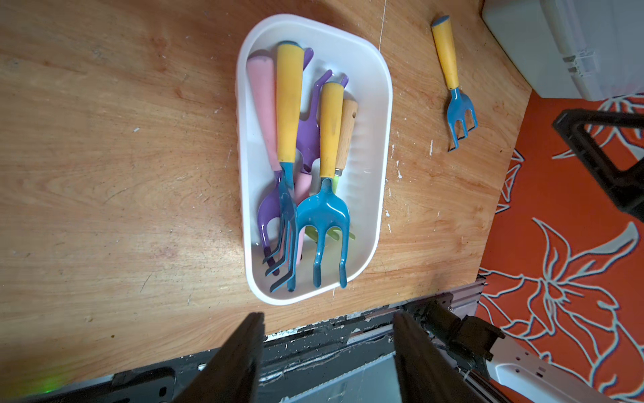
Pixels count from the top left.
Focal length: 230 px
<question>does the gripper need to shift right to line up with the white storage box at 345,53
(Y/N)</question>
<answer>Y.</answer>
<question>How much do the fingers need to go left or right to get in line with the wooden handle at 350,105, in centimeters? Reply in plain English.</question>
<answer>The sideways correction needed to align the end effector with the wooden handle at 350,105 is 3.0 cm right.</answer>
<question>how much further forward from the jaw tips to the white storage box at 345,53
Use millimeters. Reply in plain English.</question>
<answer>Moving straight along its axis, the tool tip reaches the level of the white storage box at 345,53 after 204 mm.</answer>
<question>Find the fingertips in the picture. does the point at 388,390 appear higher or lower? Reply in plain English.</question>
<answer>The point at 388,390 is lower in the picture.</answer>
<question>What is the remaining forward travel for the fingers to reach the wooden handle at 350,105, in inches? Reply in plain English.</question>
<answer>Depth-wise, along the approach, the wooden handle at 350,105 lies in front of the fingers by 8.8 in.</answer>
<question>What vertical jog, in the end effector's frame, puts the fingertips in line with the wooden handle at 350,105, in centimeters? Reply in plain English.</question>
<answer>The up/down offset of the wooden handle at 350,105 from the tool axis, in the gripper's frame, is 5.6 cm up.</answer>
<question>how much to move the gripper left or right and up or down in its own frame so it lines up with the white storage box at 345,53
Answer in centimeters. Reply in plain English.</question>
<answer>The sideways and vertical offset from the gripper's axis to the white storage box at 345,53 is 2.1 cm right and 10.4 cm up.</answer>
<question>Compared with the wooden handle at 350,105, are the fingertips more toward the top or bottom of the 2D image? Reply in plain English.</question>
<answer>The fingertips are closer to the bottom edge than the wooden handle at 350,105.</answer>
